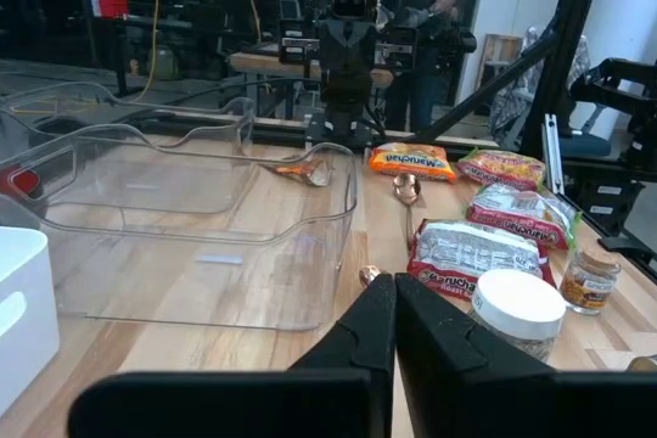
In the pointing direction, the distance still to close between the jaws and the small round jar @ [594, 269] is 22.5 cm.
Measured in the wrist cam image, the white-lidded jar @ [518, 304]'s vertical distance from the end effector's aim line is 5.4 cm down.
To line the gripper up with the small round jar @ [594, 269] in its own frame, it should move 20.0 cm to the right and 10.6 cm down.
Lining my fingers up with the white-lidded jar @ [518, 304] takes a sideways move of 7.0 cm to the right.
